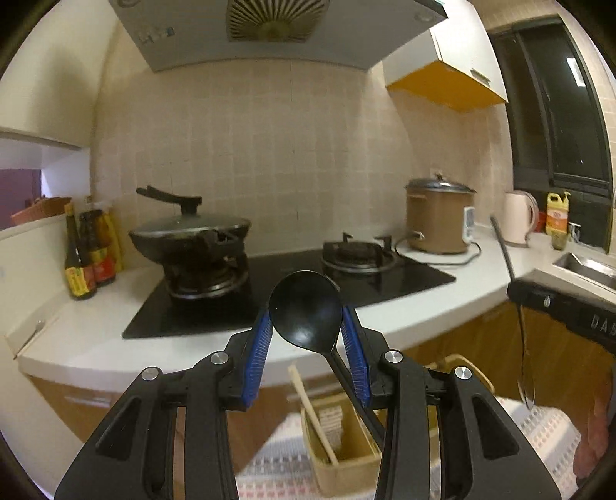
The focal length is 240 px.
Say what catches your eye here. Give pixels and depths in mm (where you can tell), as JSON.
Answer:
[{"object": "black spoon", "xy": [305, 315], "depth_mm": 116}, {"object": "lidded wok", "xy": [188, 235], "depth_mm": 387}, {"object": "striped cloth", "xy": [269, 469]}, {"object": "stove", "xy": [260, 277], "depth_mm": 582}, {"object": "white counter", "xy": [96, 330]}, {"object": "tan utensil basket", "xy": [346, 447]}]

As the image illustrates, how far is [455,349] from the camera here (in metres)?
0.462

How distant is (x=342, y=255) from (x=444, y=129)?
949 millimetres

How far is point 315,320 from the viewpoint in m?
0.115

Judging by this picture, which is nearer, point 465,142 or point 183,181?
point 183,181

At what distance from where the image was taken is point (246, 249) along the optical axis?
84.4 centimetres

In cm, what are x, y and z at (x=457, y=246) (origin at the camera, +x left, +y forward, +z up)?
(-49.8, 67.0, 2.9)

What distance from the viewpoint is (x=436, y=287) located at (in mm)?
469

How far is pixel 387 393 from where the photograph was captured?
65 mm

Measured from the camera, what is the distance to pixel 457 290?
1.445 ft

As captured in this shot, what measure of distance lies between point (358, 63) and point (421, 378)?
3.536 ft

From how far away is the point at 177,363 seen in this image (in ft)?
0.898

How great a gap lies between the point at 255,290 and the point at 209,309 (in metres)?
0.115

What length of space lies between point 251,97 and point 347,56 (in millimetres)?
414

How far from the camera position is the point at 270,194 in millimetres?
819

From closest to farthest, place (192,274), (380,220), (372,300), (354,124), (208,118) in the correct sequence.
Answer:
(372,300)
(192,274)
(208,118)
(354,124)
(380,220)

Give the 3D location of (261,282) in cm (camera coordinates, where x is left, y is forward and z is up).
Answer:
(10.8, 55.1, -6.5)
